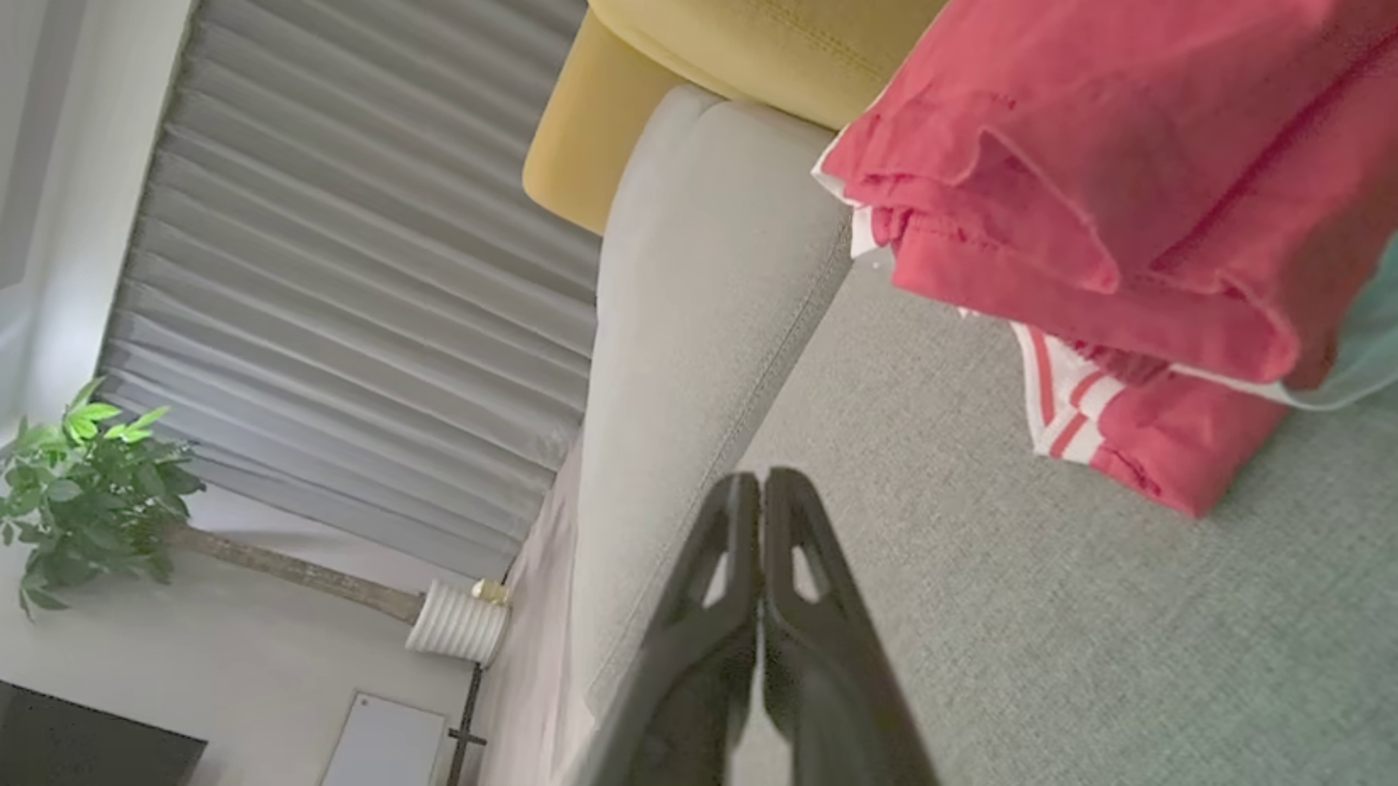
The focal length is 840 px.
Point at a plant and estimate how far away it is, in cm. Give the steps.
Pixel: (94, 505)
Edges: (5, 542), (192, 450)
Apparent span = sqrt((192 - 5)**2 + (542 - 450)**2) = 208 px
Physical span ~ 76.2 cm
Distance from the camera = focal length * physical span / apparent span = 840 * 76.2 / 208 = 307.7 cm
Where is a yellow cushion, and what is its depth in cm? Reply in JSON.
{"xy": [612, 82], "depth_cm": 269.8}
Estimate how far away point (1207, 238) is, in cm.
13.0
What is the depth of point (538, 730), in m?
2.348
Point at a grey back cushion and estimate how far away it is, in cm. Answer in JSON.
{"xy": [695, 315], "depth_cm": 78.2}
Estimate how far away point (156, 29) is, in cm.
316.6
